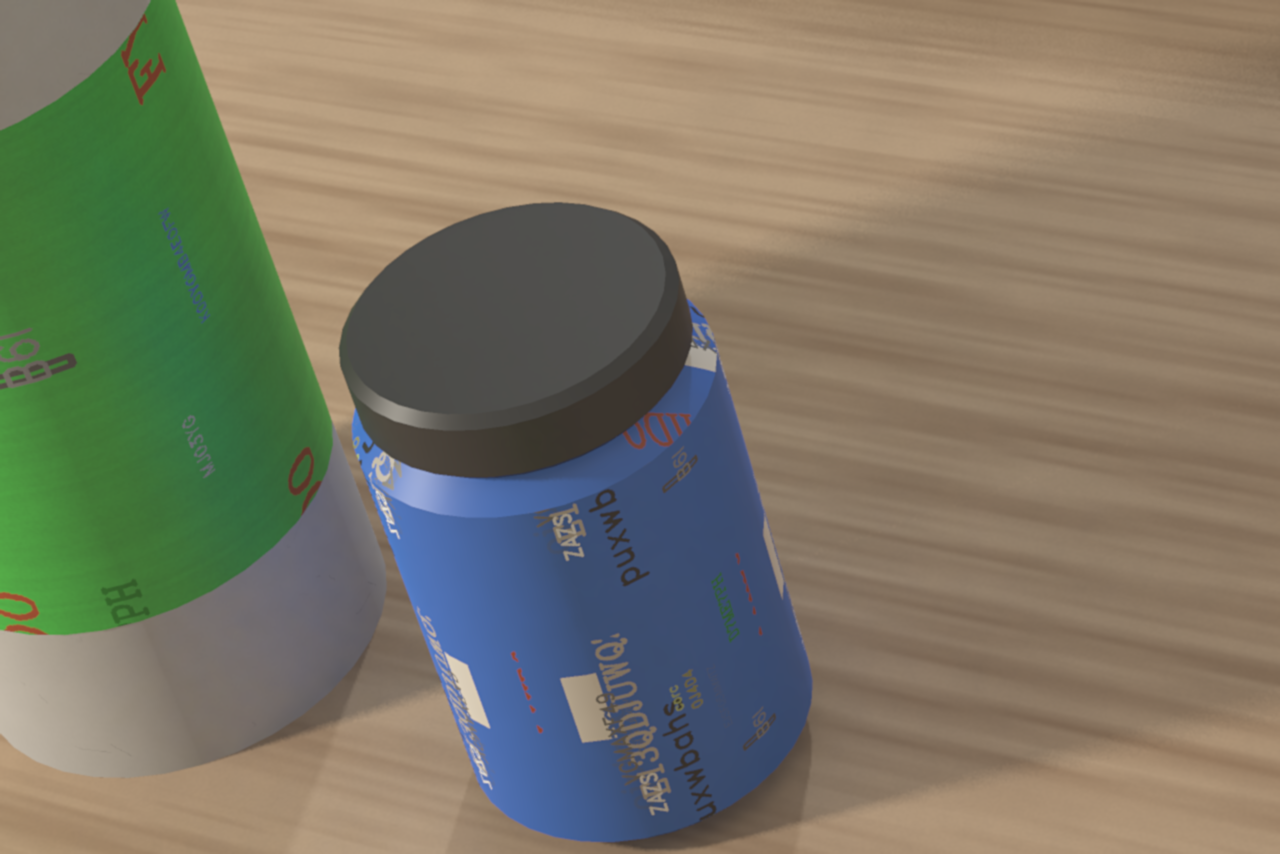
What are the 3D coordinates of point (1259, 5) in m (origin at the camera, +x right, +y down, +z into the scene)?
(0.140, -0.096, 0.943)

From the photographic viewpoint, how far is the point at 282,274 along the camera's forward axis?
954 mm

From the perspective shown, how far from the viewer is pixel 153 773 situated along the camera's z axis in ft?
2.735

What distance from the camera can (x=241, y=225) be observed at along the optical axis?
79.5 cm

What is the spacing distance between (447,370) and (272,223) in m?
0.249

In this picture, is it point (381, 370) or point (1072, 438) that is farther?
point (1072, 438)

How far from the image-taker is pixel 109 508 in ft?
2.593

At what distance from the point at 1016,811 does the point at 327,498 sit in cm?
15.6

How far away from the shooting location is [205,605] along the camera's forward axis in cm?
81.1

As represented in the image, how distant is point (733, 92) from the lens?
96.6cm

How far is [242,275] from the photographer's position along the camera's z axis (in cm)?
79.4

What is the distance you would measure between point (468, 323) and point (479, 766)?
3.80 inches

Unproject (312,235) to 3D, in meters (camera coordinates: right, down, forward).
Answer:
(-0.076, -0.044, 0.963)

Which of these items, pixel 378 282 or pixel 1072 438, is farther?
pixel 1072 438

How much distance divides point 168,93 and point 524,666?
0.124 metres

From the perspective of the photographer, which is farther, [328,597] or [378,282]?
[328,597]

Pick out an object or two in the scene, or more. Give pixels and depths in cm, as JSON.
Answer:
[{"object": "jar", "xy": [576, 521], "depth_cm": 72.9}]

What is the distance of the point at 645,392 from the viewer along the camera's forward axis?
0.727m
